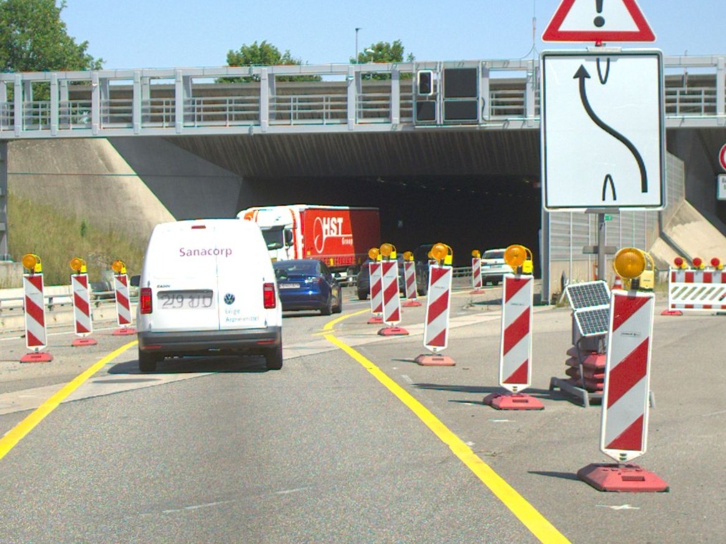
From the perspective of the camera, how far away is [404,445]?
16.7m

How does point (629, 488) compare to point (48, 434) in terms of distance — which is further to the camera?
point (48, 434)

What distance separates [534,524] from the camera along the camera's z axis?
39.9 ft

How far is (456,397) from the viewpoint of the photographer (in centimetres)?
2205

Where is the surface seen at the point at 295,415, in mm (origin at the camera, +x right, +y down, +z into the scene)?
(-614, 1307, 19543)

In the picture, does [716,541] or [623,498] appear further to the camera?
[623,498]

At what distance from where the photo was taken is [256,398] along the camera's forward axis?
21351 millimetres

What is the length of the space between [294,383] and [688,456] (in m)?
8.37

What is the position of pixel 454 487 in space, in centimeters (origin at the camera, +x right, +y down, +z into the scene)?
(59, 140, 1402)

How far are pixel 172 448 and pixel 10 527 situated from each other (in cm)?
457

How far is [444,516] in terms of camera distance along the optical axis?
494 inches

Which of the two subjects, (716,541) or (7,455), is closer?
(716,541)

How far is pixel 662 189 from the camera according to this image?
21600 millimetres

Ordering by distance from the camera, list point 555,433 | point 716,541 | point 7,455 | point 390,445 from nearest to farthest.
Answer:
point 716,541
point 7,455
point 390,445
point 555,433

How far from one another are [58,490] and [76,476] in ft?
2.84

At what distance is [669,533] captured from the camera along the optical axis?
39.1ft

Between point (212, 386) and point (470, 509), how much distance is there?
34.8 ft

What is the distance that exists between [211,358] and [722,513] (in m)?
13.1

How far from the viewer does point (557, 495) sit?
1366 cm

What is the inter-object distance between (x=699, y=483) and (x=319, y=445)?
340 centimetres

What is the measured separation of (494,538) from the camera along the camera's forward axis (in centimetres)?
1162

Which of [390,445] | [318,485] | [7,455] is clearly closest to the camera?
[318,485]

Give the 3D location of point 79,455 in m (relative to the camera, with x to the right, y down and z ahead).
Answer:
(-2.10, 1.35, 15.77)
